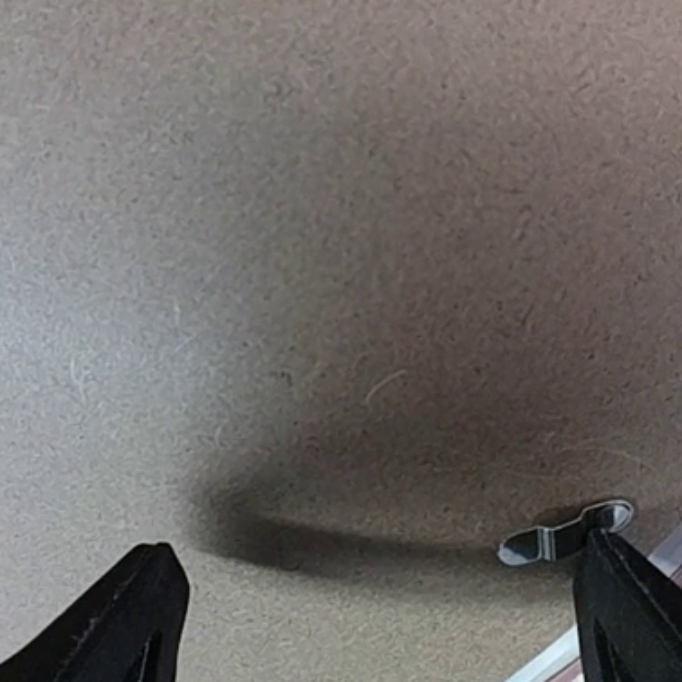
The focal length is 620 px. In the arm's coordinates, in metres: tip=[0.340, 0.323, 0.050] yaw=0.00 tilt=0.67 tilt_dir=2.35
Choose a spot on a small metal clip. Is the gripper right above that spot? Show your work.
Small metal clip: at (554, 540)
Where the gripper would land: (394, 561)
Gap right in the picture ≈ 0.026 m
Gap up in the picture ≈ 0.004 m
Picture right, in the arm's axes = (cos(yaw), sin(yaw)) = (cos(0.00), sin(0.00)) = (1.000, 0.000)
Picture up, in the arm's axes = (-sin(yaw), cos(yaw)) = (0.000, 1.000)
Move = gap right × picture right + gap up × picture up = 0.026 × (1.000, 0.000) + 0.004 × (0.000, 1.000) = (0.026, 0.004) m
New position = tip + move = (0.340, 0.323) + (0.026, 0.004) = (0.366, 0.327) m
Length of the move = √(0.026² + 0.004²) = 0.026 m
Lined up (within 0.02 m)? 0.026 ≥ 0.02, so no
